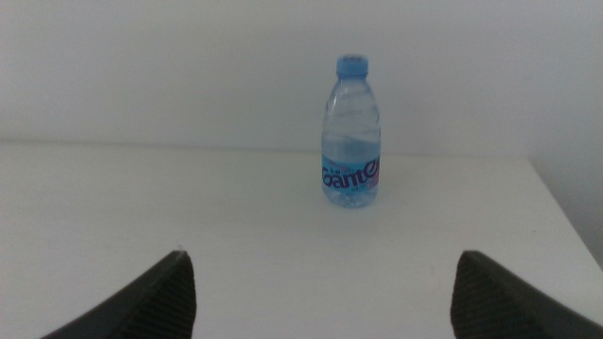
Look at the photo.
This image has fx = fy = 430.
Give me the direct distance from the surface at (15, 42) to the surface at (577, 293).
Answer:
~72.2 centimetres
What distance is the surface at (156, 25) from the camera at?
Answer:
~55.0 centimetres
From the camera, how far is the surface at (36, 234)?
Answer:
~44.2 centimetres
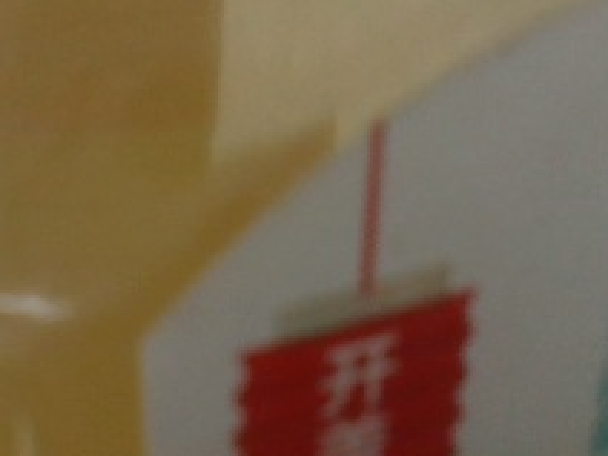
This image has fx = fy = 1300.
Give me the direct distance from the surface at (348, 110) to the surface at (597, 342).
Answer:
~9.6 centimetres
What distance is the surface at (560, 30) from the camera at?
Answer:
~39.1 centimetres
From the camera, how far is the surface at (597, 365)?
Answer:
~35.5 centimetres
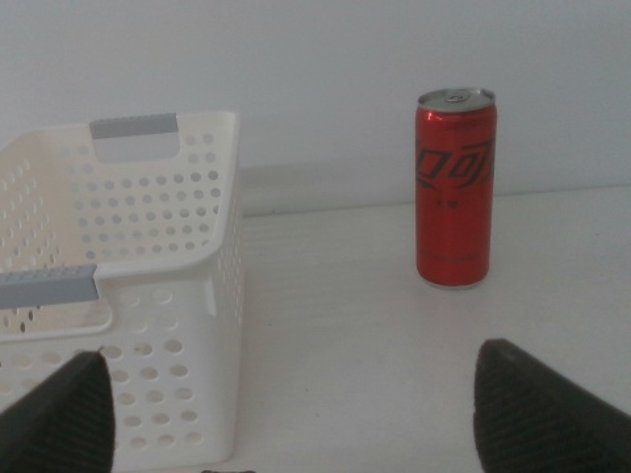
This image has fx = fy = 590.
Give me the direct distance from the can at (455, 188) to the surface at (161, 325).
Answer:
~23.2 centimetres
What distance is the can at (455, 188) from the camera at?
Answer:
~41.7 centimetres
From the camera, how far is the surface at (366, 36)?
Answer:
~57.0 centimetres
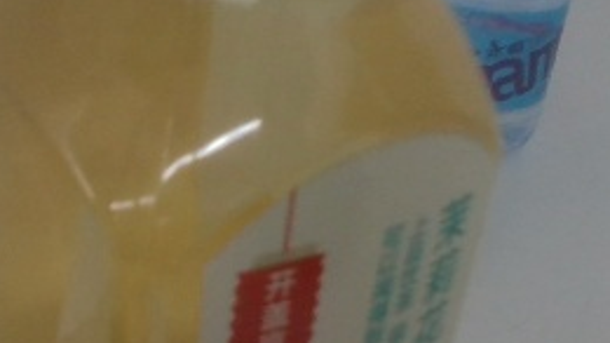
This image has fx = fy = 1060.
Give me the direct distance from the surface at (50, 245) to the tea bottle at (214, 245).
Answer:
~3.2 centimetres
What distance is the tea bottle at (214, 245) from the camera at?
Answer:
~19.7 centimetres
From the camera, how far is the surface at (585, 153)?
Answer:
~42.0 centimetres
